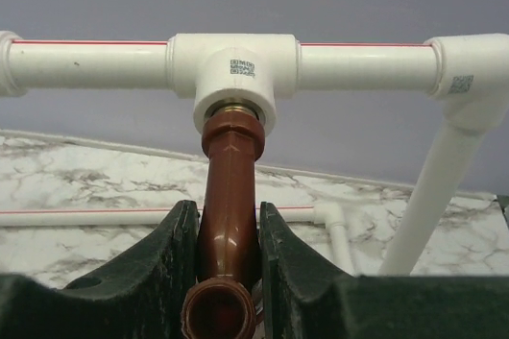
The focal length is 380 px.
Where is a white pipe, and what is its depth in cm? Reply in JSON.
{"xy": [455, 145], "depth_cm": 22.5}
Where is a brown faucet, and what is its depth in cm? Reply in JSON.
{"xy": [218, 314], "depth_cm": 11.0}
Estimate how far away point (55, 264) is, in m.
0.536
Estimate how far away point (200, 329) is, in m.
0.108
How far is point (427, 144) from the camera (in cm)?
60.7
